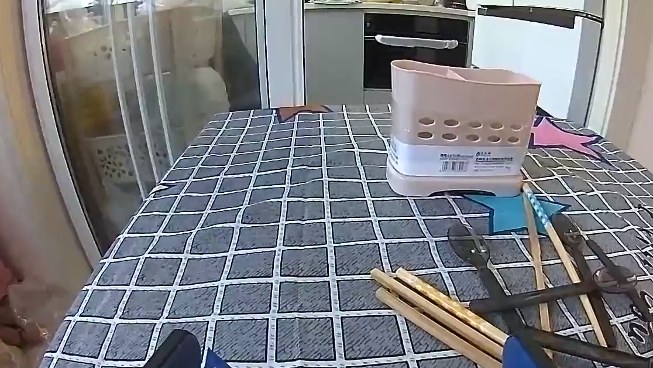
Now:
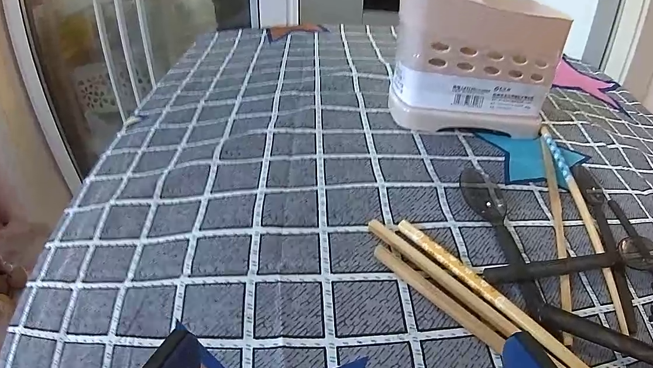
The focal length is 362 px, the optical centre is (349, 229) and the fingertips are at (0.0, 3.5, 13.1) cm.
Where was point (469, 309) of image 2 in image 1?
[458, 334]
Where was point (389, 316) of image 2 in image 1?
[390, 343]
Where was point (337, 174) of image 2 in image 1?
[343, 234]
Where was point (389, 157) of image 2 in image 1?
[387, 219]
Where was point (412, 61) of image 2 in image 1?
[404, 135]
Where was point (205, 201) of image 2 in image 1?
[231, 256]
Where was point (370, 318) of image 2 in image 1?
[374, 345]
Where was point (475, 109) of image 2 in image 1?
[461, 174]
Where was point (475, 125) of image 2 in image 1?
[462, 187]
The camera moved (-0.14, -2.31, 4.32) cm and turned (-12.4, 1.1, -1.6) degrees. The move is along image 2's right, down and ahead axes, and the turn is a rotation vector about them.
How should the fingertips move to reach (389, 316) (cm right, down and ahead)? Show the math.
In image 1: (390, 343)
Lens distortion: small
Without the rotation = (390, 343) rotated by (12.4, -1.1, 1.6) degrees = (379, 262)
Parallax in y = 262 - 316 = -54 px
Pixels from centre = 262 - 229 = 33 px
Depth = (focal length * move down - pixels from centre * move ahead) / parallax = (362 * (-2.31) - 33 * 4.32) / (-54) = (-836.22 - 142.56) / (-54) = -978.78 / (-54) = 18.1 cm
Right of the camera ≈ 2.1 cm
Down from the camera ≈ 4.5 cm
From the fingertips = (right, down, depth) - fingertips = (2.1, 4.5, 18.1) - (0.0, 3.5, 13.1) = (2.1, 1.0, 5.0) cm
Would closing now pinch that exact spot? no
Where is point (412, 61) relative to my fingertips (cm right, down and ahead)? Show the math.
In image 1: (404, 135)
Lens distortion: too large to triangulate
Estimated depth ≈ 27.9 cm
Right of the camera ≈ 5.3 cm
Down from the camera ≈ -14.2 cm
From the fingertips = (right, down, depth) - fingertips = (5.3, -14.2, 27.9) - (0.0, 3.5, 13.1) = (5.3, -17.7, 14.8) cm
Would closing now pinch that exact spot? no
